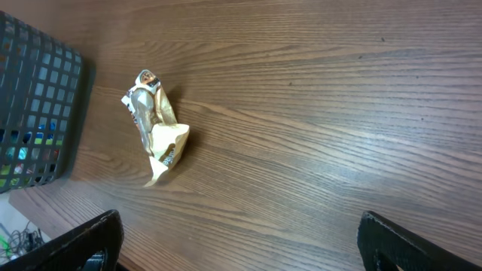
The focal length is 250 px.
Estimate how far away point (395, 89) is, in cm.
32.2
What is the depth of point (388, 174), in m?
0.312
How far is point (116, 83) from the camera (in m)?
0.607
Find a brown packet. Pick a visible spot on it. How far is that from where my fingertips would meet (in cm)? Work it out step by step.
Where the fingertips would meet: at (238, 224), depth ≈ 9.5 cm
Brown packet: at (164, 134), depth ≈ 40.9 cm
Forward = object depth − fingertip depth = 40.9 − 9.5 = 31.4 cm
Right of the fingertips ≈ -12.4 cm
Down from the fingertips ≈ -3.5 cm
Distance = √(forward² + right² + down²) = √(31.4² + (-12.4)² + (-3.5)²) = 33.9 cm
